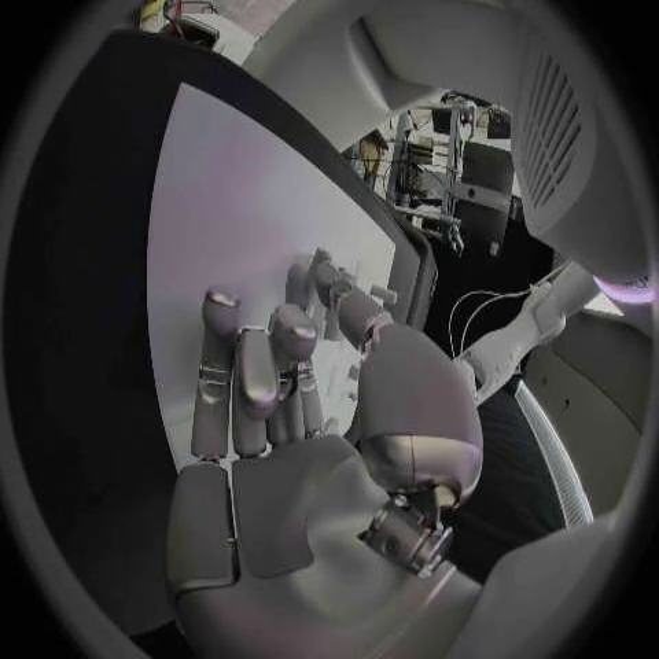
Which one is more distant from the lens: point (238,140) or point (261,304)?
That's point (261,304).

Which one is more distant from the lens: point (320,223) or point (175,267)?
That's point (320,223).

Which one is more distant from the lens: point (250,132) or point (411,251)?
That's point (411,251).

